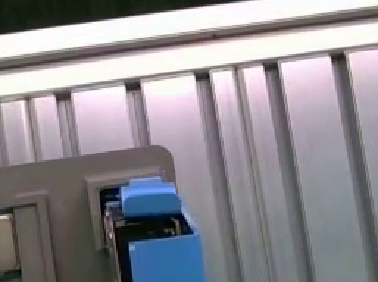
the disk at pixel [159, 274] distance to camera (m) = 0.164
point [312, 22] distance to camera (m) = 0.346
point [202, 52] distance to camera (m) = 0.334
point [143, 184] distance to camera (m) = 0.170
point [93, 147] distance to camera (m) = 0.320
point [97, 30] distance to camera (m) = 0.324
